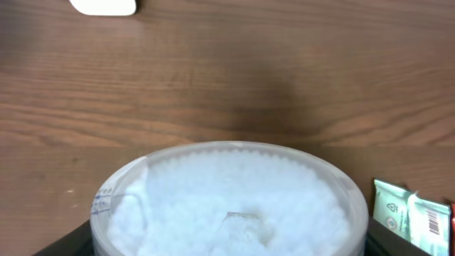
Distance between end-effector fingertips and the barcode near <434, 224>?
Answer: 28.3 centimetres.
